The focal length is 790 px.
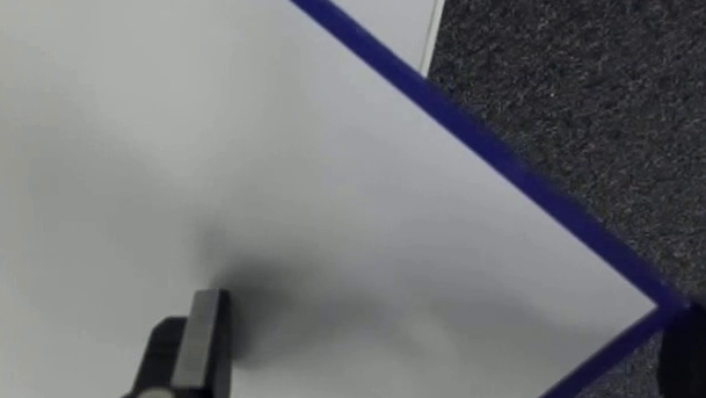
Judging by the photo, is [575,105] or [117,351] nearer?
[117,351]

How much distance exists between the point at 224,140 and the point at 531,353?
0.074 metres

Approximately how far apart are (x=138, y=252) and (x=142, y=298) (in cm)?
1.1

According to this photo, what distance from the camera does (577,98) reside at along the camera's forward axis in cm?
95.9

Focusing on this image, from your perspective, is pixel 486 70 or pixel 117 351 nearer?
pixel 117 351

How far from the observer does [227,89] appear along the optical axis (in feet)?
0.490

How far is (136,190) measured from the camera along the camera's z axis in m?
0.161

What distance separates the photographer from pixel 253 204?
0.157 meters

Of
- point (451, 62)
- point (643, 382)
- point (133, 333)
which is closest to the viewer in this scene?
point (133, 333)

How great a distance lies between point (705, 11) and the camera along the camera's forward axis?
2.985 ft

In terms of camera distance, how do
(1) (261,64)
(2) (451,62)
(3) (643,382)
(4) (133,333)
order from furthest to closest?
(3) (643,382), (2) (451,62), (4) (133,333), (1) (261,64)

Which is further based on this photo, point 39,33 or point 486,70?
point 486,70

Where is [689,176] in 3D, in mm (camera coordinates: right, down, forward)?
(407, -26, 1005)

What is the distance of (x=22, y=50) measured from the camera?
15.3 centimetres

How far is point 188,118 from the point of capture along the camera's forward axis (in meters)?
0.153

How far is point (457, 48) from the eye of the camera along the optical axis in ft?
3.071

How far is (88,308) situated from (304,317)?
50 mm

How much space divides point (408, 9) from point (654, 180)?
0.902 meters

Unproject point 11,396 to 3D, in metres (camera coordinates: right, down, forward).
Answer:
(-0.084, 0.049, 0.188)

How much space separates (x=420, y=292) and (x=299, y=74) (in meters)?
0.049

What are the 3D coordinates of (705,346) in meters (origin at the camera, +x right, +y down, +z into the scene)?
(0.063, 0.027, 0.149)

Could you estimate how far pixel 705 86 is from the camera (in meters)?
0.950

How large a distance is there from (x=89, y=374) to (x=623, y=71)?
86.8 cm
